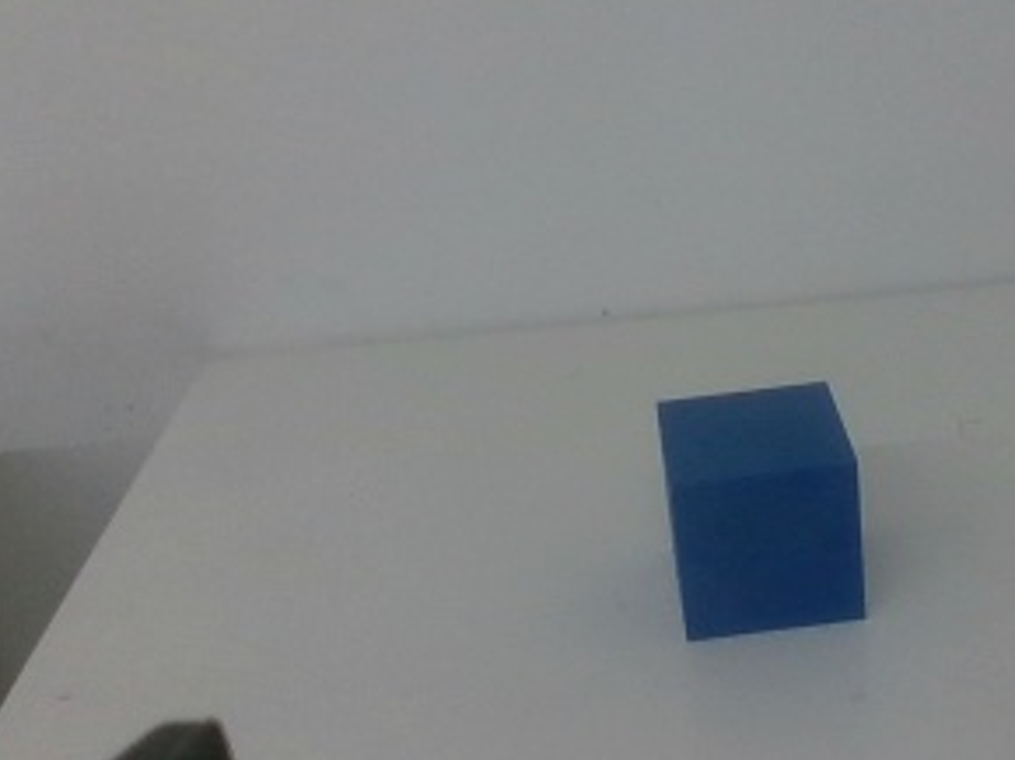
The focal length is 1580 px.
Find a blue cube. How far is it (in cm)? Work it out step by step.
Pixel: (761, 460)
Edge pixels: (751, 394), (779, 627)
Size in pixels = sqrt((779 - 751)**2 + (627 - 394)**2) = 235 px
Physical size ~ 6.6 cm
Distance = focal length * physical size / size in pixels = 1580 * 6.6 / 235 = 44.4 cm
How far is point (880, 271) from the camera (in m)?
0.639
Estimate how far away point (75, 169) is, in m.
0.610
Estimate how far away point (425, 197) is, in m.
0.619
